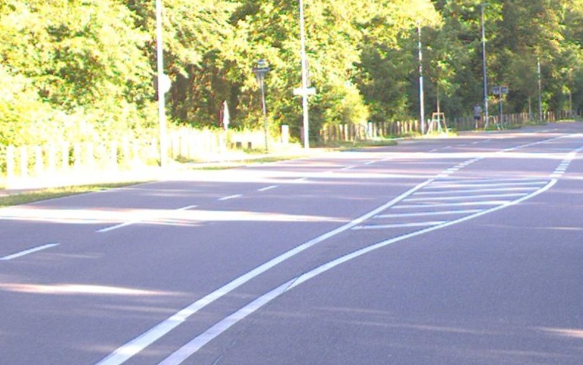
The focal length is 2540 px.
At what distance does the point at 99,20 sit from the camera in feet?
254

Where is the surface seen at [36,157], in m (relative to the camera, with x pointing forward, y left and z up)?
(62.26, 6.20, 0.59)

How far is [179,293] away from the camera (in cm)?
2175

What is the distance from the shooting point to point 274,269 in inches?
983

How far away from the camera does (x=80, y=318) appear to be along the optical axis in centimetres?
1921

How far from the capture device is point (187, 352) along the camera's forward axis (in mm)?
16592

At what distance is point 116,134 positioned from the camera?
72.9 metres

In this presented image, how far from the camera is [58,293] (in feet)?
71.1

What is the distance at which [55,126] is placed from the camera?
225 ft

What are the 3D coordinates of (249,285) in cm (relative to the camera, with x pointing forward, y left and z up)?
(2268, 37, -90)

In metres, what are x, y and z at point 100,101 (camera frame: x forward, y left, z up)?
(79.25, 5.89, 2.49)

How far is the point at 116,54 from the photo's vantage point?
77757 mm

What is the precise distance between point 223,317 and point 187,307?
32.7 inches

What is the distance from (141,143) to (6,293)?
54.4m
